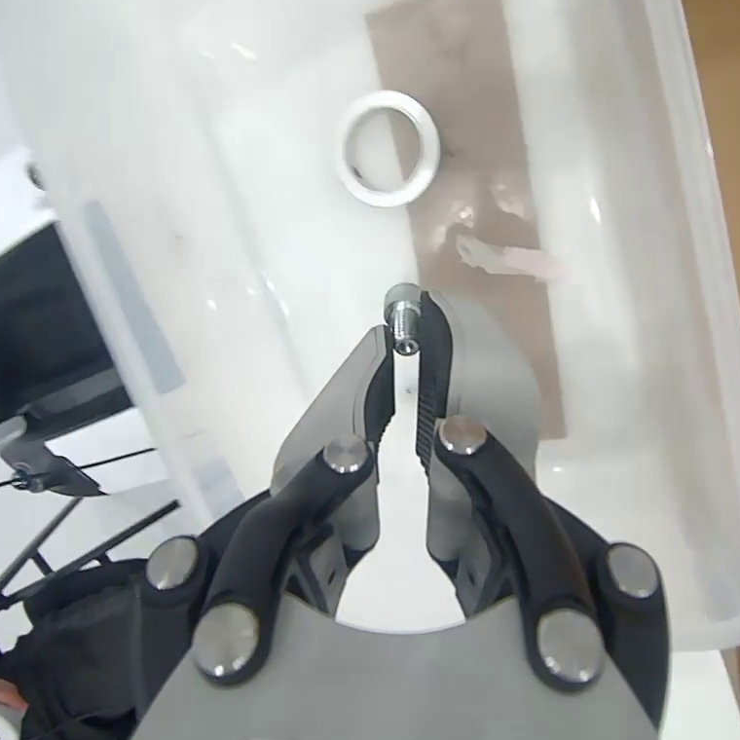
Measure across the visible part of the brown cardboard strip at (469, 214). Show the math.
True size ≈ 5.7 cm
Opposite edges: (411, 227), (533, 202)
Apparent size = √((533 − 411)² + (227 − 202)²) = 125 px
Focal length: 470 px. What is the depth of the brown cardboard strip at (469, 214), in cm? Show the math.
Distance = focal length × true size ÷ apparent size = 470 × 5.7 ÷ 125 = 21.4 cm
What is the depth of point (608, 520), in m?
0.24
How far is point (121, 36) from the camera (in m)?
0.20
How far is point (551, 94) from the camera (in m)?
0.20
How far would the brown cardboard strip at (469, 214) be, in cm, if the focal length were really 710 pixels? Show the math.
Distance = focal length × true size ÷ apparent size = 710 × 5.7 ÷ 125 = 32.4 cm
